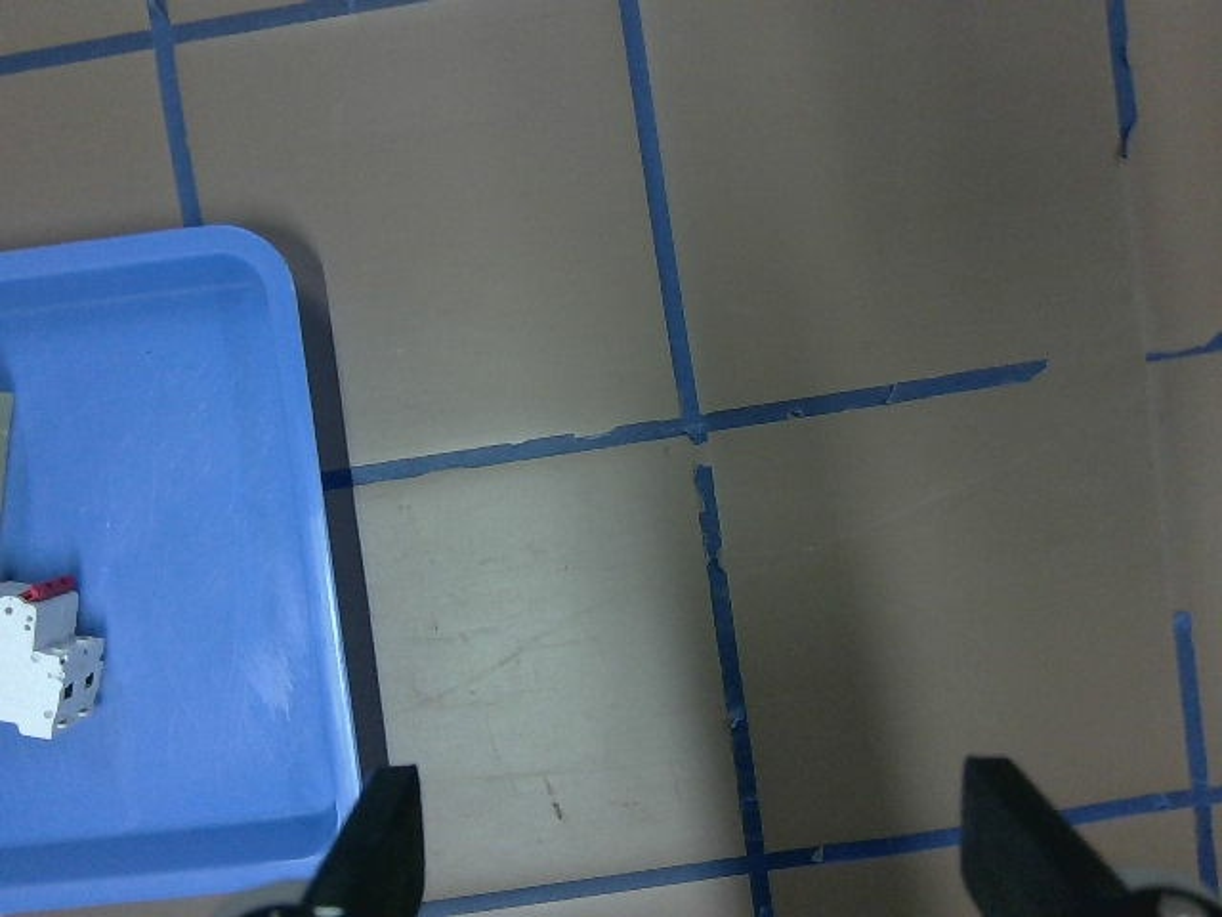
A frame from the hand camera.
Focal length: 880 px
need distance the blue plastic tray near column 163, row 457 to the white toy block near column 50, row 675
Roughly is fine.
12 centimeters
